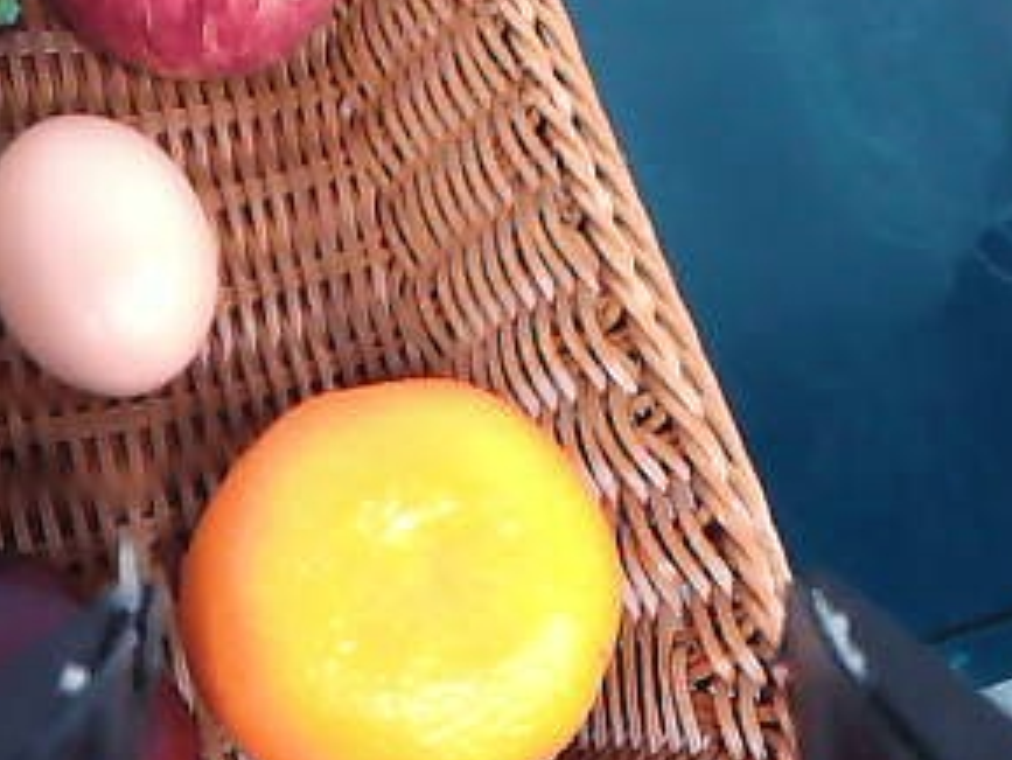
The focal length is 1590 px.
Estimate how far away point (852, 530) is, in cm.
36.6
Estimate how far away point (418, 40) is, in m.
0.350
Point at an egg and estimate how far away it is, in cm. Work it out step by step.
Location: (96, 229)
Edge pixels: (98, 120), (98, 394)
Size in pixels = 394 - 120 = 274 px
Actual size ≈ 5.3 cm
Depth = focal length × actual size / size in pixels = 1590 × 5.3 / 274 = 30.8 cm
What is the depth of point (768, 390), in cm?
37.6
